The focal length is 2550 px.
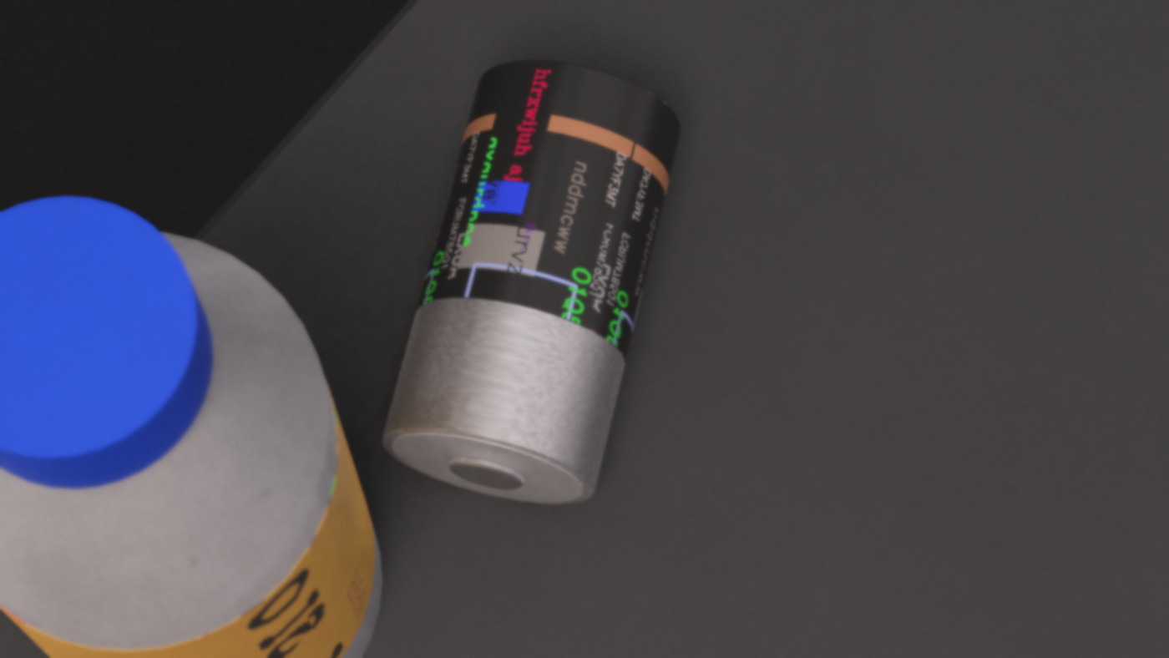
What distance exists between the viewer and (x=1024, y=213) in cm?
41.5

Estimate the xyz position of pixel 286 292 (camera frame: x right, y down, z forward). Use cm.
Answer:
(-4.8, -0.6, 41.1)

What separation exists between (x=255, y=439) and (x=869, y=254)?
0.471 feet

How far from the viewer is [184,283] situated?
0.279 meters

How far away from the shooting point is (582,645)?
0.393 m

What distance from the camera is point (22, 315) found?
27.8 cm

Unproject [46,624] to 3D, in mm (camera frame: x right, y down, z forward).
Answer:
(-65, 36, 309)

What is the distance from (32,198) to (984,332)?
52.8 centimetres

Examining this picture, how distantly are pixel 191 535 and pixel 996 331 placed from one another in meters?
0.159

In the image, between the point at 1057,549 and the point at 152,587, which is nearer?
the point at 152,587

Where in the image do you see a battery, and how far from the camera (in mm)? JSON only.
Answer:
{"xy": [534, 283], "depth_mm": 377}

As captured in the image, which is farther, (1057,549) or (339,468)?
(1057,549)

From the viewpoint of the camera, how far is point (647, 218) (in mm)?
390

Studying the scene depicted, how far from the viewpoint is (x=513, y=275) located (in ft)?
1.238

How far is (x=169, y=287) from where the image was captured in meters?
0.279

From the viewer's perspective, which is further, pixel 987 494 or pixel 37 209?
pixel 987 494

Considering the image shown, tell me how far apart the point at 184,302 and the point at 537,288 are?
0.345ft

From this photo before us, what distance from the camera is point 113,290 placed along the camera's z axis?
0.914 ft
